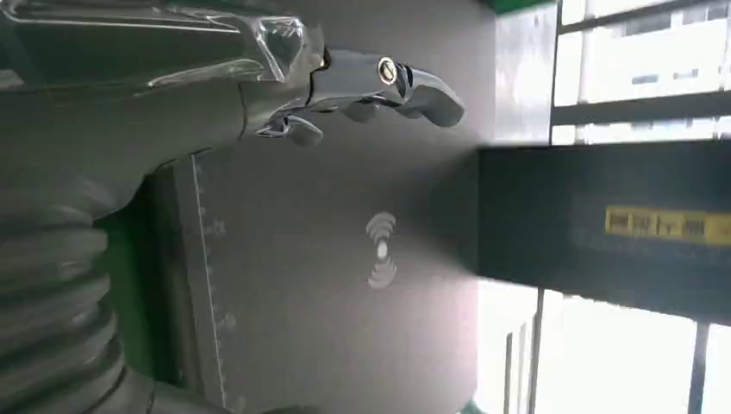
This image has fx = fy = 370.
Under 0.09 meters from the camera, the surface at x=259, y=265? True or false?
False
Under 0.09 meters from the camera, the surface at x=351, y=279? True or false?
False
Under 0.7 meters from the camera, the surface at x=460, y=218? True or false?
True
